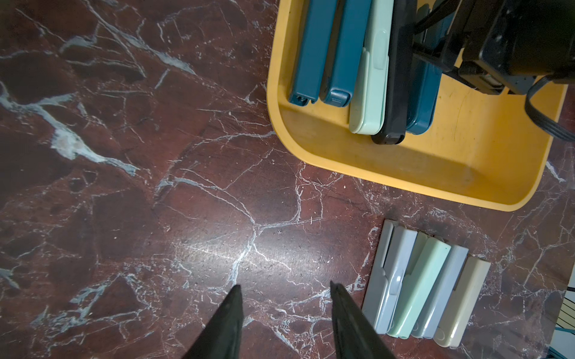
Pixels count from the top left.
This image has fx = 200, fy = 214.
The remaining forward travel before the fingers are even with the yellow tray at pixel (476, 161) is 22.0 cm.
The yellow tray lies to the gripper's right.
